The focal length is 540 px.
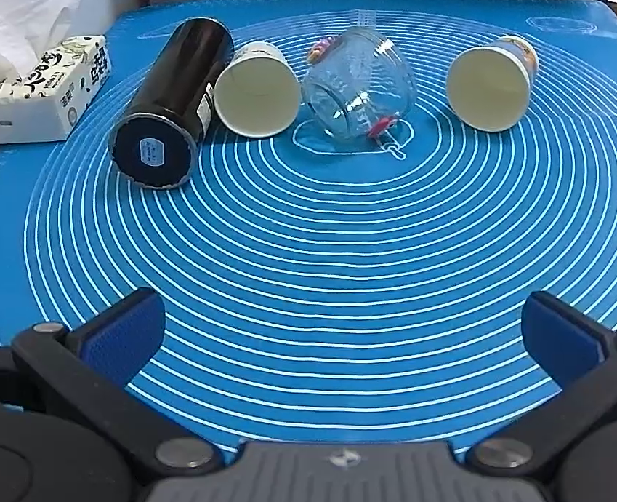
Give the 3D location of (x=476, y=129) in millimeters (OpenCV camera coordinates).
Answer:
(137, -97, 421)

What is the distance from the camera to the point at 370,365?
0.281 m

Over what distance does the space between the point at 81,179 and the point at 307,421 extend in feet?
0.925

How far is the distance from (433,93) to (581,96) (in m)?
0.144

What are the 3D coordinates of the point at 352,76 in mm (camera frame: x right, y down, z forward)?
(31, -127, 381)

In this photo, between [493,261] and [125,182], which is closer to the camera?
[493,261]

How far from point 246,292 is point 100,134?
0.804 ft

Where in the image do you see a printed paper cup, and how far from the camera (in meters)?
[490,92], 0.394 meters

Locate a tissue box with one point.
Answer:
(51, 94)

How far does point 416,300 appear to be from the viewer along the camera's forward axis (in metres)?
0.309

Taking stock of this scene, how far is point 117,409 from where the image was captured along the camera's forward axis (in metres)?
0.074

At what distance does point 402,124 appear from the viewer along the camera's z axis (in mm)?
436

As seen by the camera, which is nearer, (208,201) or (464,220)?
(464,220)

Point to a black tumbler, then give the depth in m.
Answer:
(171, 113), 0.366 m

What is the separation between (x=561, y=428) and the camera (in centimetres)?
6.6

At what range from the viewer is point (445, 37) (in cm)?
55.3

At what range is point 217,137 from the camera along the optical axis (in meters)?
0.445

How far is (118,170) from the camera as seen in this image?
42.4 centimetres

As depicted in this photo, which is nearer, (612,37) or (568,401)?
(568,401)

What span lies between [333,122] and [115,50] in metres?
0.350

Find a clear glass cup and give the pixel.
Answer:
(360,98)

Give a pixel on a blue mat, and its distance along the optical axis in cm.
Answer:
(360, 244), 34.4 cm
